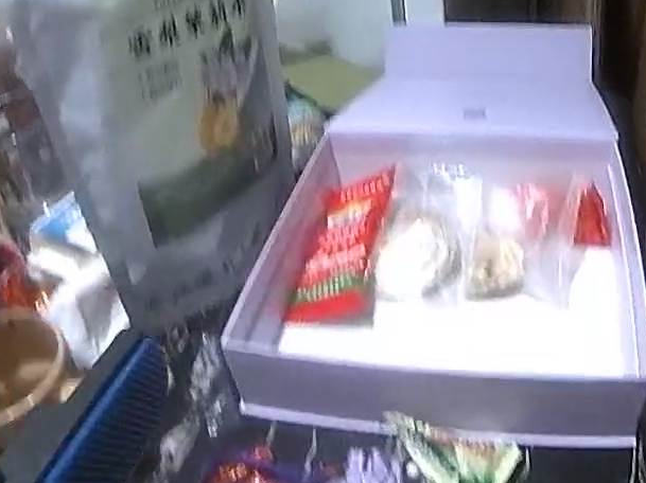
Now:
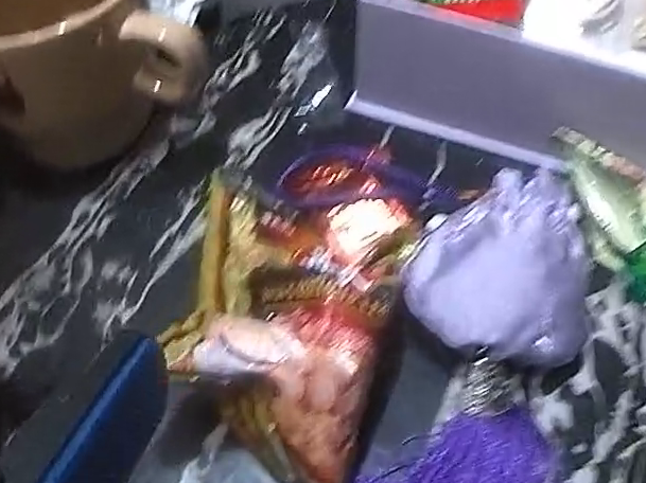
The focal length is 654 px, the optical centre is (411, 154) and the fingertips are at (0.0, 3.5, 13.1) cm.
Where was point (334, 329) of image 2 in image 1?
out of view
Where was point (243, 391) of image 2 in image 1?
out of view
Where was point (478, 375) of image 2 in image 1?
out of view
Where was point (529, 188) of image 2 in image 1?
[369, 467]
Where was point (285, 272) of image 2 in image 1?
out of view
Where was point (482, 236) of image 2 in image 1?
out of view
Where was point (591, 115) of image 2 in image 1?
[416, 398]
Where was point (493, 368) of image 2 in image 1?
out of view
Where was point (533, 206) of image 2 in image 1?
out of view
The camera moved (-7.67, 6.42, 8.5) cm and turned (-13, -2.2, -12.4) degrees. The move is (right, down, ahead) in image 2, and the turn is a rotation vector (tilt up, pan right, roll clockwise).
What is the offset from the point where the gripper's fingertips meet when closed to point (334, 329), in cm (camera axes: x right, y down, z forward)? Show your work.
Match in image 1: out of view, so can't triangulate
Estimated depth: about 16.8 cm
Right of the camera: about -2.1 cm
Down from the camera: about 4.7 cm
Offset = (right, down, depth) - fingertips = (-2.1, 4.7, 16.8) - (0.0, 3.5, 13.1) = (-2.1, 1.2, 3.7) cm
Would the fingertips close on that exact spot? no
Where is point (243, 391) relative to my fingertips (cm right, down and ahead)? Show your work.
Match in image 1: out of view, so can't triangulate
Estimated depth: about 16.6 cm
Right of the camera: about -4.6 cm
Down from the camera: about 6.5 cm
Offset = (right, down, depth) - fingertips = (-4.6, 6.5, 16.6) - (0.0, 3.5, 13.1) = (-4.6, 3.0, 3.5) cm
Would the fingertips close on that exact spot? no
